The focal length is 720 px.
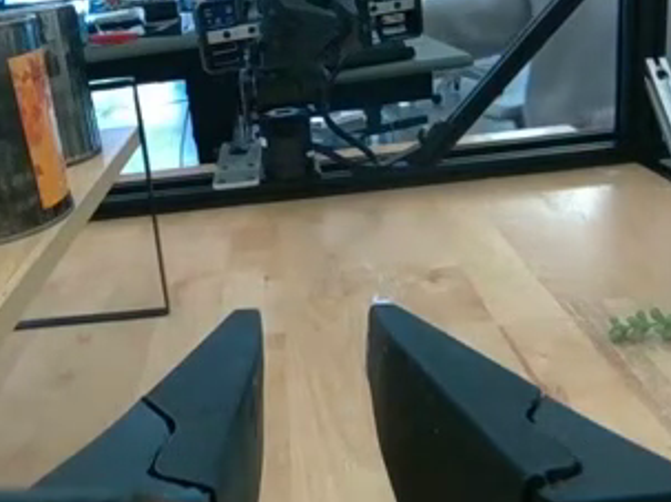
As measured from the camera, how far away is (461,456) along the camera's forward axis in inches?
2.92

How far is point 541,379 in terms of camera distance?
434 millimetres

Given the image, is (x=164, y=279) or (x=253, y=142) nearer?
(x=164, y=279)

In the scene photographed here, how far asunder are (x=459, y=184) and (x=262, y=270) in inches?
10.50

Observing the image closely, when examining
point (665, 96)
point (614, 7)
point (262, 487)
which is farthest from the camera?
point (614, 7)

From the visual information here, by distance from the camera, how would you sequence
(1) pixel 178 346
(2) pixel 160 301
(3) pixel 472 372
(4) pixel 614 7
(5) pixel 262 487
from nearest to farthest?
(3) pixel 472 372 < (5) pixel 262 487 < (1) pixel 178 346 < (2) pixel 160 301 < (4) pixel 614 7

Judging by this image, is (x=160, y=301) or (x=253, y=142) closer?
(x=160, y=301)

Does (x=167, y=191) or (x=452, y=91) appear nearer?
(x=167, y=191)

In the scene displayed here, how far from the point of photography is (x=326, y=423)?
40.6 cm

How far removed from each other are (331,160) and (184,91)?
15.75 inches

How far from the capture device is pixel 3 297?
0.236 m

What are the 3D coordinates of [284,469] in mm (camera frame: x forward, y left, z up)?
(371, 27, -111)

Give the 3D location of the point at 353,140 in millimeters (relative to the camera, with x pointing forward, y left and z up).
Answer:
(785, -17, 121)

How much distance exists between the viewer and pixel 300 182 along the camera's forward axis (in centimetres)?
76.0

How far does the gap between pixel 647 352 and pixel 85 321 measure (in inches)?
15.00

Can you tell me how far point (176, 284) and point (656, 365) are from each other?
348 mm

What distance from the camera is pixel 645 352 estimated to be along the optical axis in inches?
17.84

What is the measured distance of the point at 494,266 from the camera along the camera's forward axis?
22.71 inches

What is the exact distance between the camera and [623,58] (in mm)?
760

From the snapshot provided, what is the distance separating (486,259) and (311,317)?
156mm

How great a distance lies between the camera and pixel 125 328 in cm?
52.0

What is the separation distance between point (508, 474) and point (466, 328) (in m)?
0.434

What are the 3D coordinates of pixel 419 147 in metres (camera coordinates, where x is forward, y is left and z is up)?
(0.765, -0.085, 0.110)
